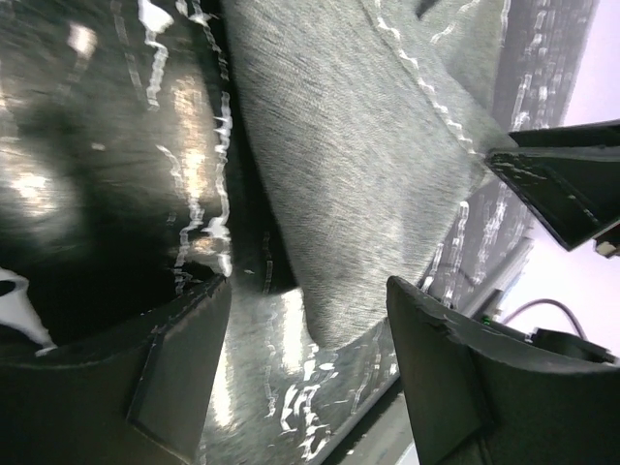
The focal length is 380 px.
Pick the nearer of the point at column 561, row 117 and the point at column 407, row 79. point at column 407, row 79
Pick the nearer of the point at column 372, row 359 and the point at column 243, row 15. point at column 243, row 15
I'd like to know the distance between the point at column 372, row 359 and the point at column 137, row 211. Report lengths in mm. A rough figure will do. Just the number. 232
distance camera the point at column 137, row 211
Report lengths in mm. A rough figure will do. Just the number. 117
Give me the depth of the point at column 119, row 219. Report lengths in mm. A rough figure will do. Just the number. 114
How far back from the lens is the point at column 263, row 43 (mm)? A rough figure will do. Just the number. 116
